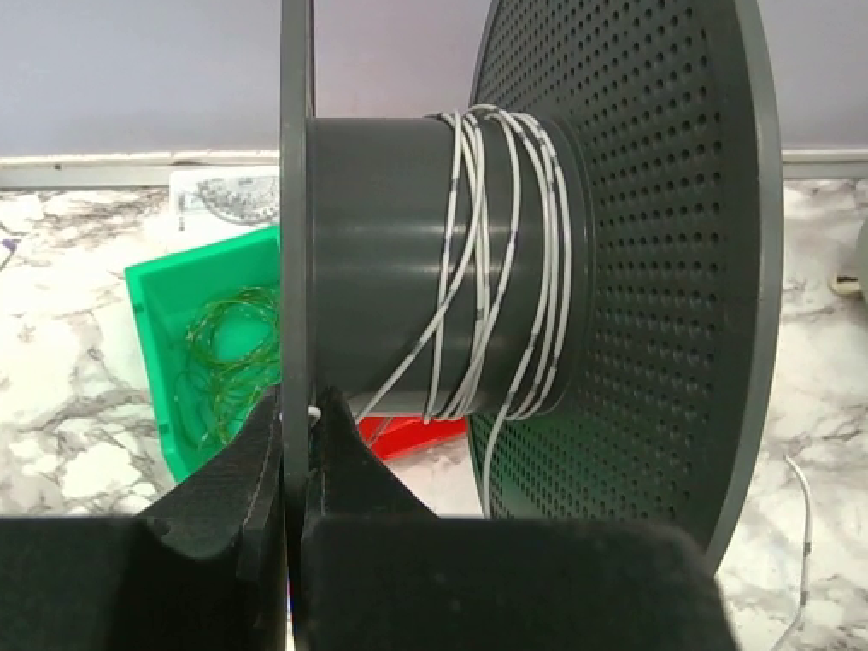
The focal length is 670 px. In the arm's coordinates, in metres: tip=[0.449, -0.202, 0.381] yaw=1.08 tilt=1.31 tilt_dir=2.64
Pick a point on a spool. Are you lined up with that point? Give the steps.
Spool: at (375, 257)
Going straight down, the gripper lands at: (306, 400)
Error right in the image ≈ 0.015 m
Error up in the image ≈ 0.027 m
Image right, in the arm's axes = (cos(yaw), sin(yaw)) = (cos(1.08), sin(1.08)) = (0.471, 0.882)
Image up, in the arm's axes = (-sin(yaw), cos(yaw)) = (-0.882, 0.471)
Move = error right × image right + error up × image up = 0.015 × (0.471, 0.882) + 0.027 × (-0.882, 0.471) = (-0.017, 0.026) m
New position = tip + move = (0.449, -0.202) + (-0.017, 0.026) = (0.432, -0.176) m
Length of the move = √((-0.017)² + 0.026²) = 0.031 m
Lined up (within 0.02 m)? 0.031 ≥ 0.02, so no
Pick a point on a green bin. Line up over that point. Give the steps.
Green bin: at (164, 291)
Going straight down, the gripper lands at: (306, 400)
Error right in the image ≈ -0.114 m
Error up in the image ≈ 0.184 m
Image right, in the arm's axes = (cos(yaw), sin(yaw)) = (cos(1.08), sin(1.08)) = (0.471, 0.882)
Image up, in the arm's axes = (-sin(yaw), cos(yaw)) = (-0.882, 0.471)
Move = error right × image right + error up × image up = -0.114 × (0.471, 0.882) + 0.184 × (-0.882, 0.471) = (-0.216, -0.014) m
New position = tip + move = (0.449, -0.202) + (-0.216, -0.014) = (0.233, -0.216) m
Length of the move = √((-0.216)² + (-0.014)²) = 0.216 m
Lined up before moving (within 0.02 m)? 0.216 ≥ 0.02, so no
